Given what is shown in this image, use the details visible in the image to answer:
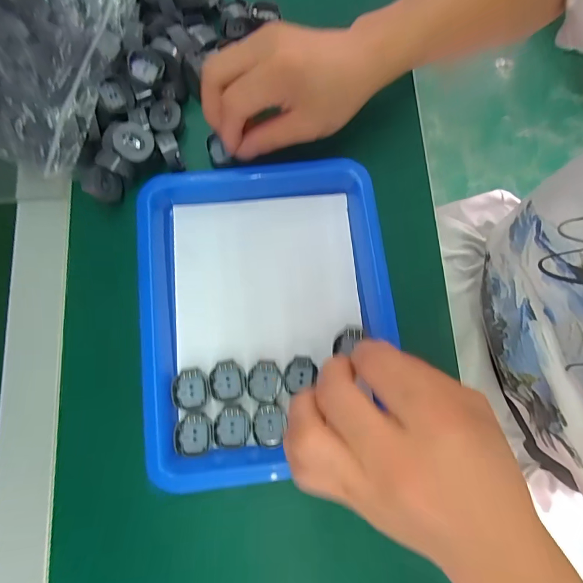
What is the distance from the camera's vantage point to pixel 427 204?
11.90 inches

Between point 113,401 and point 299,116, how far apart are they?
0.403 m

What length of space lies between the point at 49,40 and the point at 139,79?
0.070 m

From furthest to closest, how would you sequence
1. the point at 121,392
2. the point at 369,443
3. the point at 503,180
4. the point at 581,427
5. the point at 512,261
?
1. the point at 503,180
2. the point at 121,392
3. the point at 512,261
4. the point at 581,427
5. the point at 369,443

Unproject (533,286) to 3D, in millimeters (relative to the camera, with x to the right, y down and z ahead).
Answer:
(182, -4, 268)

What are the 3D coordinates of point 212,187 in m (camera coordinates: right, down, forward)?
(-0.061, -0.080, 0.274)

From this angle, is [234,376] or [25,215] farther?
[25,215]

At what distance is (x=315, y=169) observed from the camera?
0.893ft

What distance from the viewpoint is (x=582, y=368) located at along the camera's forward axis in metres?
0.236

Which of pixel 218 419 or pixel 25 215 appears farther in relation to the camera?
pixel 25 215

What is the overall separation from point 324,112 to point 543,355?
0.234 meters

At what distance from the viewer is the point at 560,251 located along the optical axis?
0.249m

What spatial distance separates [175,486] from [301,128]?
25.0 centimetres

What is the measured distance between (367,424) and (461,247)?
0.262m

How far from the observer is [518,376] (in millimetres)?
274

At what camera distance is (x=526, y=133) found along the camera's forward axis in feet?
3.792

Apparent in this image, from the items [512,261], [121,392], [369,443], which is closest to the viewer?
[369,443]

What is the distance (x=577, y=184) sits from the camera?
234mm

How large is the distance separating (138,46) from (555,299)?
364mm

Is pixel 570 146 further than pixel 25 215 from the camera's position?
Yes

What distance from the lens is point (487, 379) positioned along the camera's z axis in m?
0.322

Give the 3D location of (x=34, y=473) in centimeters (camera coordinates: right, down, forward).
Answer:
(-27.6, 19.5, 38.2)

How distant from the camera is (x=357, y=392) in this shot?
171 millimetres
